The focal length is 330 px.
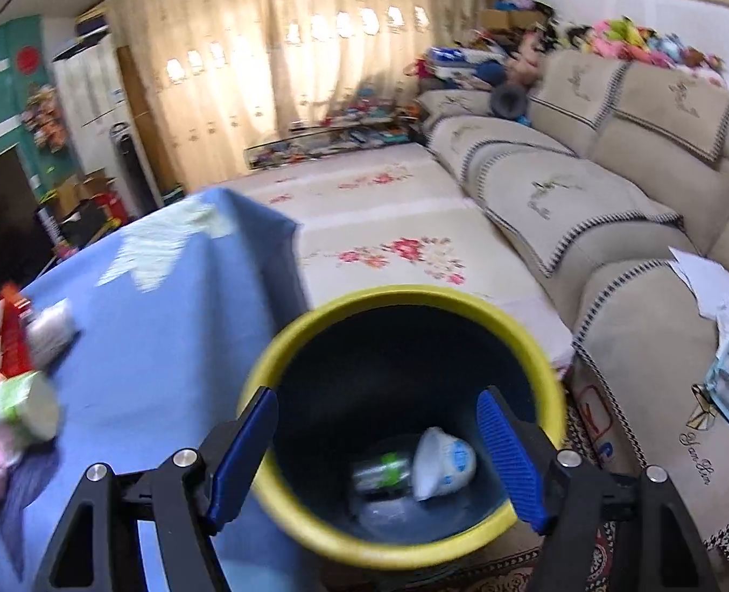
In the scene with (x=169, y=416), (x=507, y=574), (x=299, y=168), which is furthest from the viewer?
(x=299, y=168)

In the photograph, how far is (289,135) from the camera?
2404mm

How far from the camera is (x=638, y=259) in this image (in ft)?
1.979

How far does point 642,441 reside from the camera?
0.419 meters

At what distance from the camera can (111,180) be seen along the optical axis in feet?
5.952

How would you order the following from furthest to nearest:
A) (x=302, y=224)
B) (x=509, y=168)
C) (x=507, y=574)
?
(x=302, y=224) → (x=509, y=168) → (x=507, y=574)

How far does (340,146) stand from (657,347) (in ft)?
7.408

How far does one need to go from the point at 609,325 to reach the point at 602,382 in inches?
5.28

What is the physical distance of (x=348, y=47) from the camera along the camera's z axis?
206.4 centimetres

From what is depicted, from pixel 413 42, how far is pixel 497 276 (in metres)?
2.233

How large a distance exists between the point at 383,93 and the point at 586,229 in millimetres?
2269

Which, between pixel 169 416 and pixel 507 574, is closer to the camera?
pixel 169 416

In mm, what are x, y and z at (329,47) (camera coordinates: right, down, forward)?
(-290, -1954, 2048)

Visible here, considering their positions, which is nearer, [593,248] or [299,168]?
[593,248]

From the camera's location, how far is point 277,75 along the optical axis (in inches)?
85.60

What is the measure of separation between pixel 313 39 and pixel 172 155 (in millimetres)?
1541

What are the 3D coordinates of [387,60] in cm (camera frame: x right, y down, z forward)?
(16.3, -188.8, 215.8)

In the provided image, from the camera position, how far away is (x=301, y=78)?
2218 millimetres

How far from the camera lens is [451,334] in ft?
0.966

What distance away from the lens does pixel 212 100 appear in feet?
7.147

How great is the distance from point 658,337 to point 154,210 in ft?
9.377

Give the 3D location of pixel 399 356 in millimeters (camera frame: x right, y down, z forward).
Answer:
(35, 60, 323)

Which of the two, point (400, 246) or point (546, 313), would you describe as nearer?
point (546, 313)
